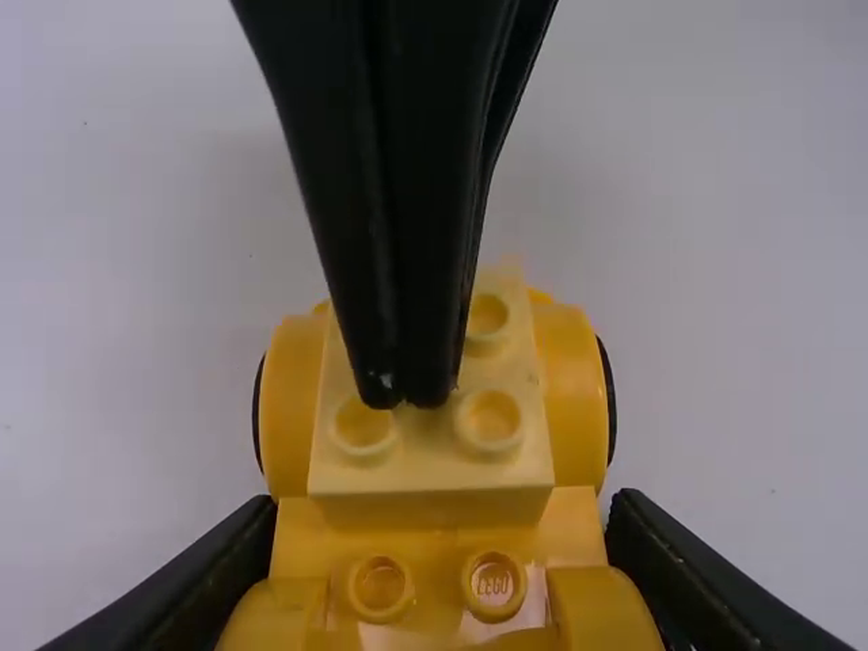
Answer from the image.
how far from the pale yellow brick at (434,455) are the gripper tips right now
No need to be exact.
around 0.03 m
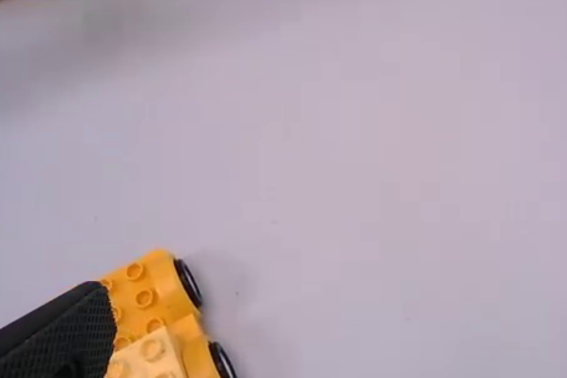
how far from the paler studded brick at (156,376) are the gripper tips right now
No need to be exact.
around 0.14 m
